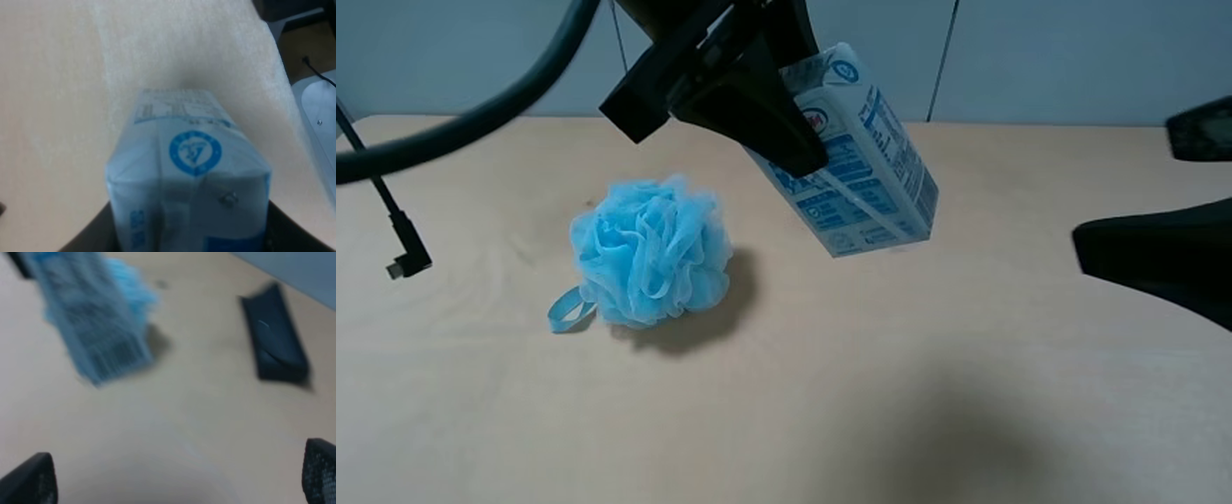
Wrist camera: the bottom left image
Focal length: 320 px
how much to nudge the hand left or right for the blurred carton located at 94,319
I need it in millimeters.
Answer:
43 millimeters left.
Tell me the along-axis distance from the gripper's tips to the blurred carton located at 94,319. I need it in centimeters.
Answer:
Around 7.0 centimeters forward.
